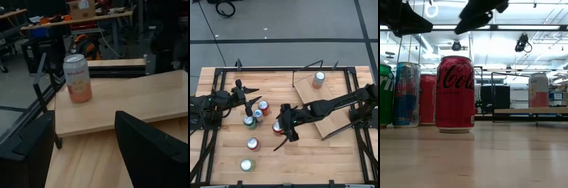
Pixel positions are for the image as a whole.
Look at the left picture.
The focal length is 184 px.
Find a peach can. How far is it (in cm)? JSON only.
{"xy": [77, 78], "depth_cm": 47.3}
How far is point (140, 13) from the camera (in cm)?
259.9
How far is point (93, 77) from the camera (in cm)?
73.0
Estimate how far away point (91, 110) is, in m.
0.470
